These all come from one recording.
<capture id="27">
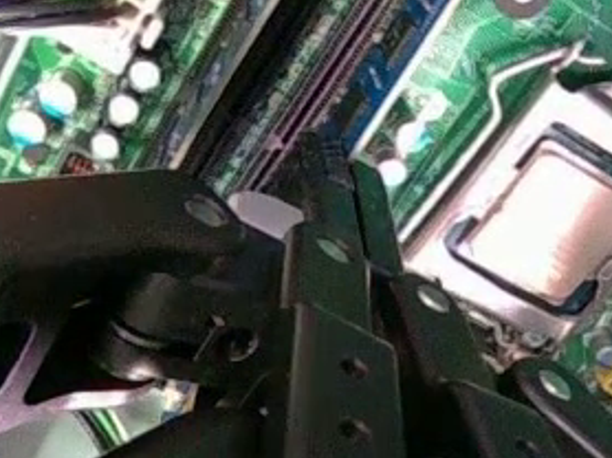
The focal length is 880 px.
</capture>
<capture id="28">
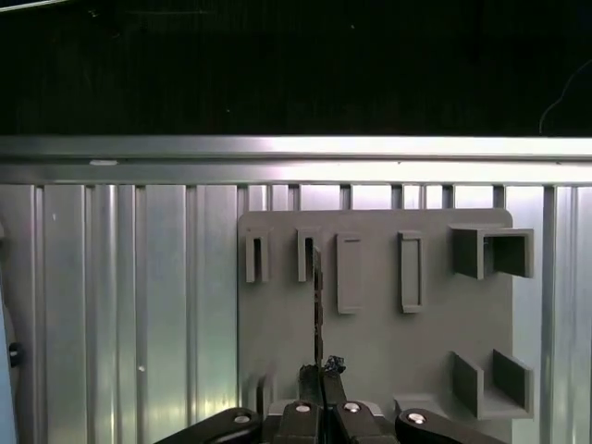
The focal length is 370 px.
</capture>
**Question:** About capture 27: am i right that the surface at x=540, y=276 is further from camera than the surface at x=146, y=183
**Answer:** Yes

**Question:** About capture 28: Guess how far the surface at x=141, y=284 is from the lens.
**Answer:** Maybe 0.283 m.

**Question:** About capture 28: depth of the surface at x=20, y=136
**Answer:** Around 0.277 m.

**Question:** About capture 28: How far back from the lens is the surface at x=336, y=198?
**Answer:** That's 0.281 m.

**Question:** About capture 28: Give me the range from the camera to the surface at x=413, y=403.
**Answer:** That's 0.271 m.

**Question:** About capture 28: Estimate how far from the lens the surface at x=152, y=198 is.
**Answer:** Approximately 0.282 m.

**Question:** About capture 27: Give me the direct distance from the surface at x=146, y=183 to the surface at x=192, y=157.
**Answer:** Looks like 0.065 m.

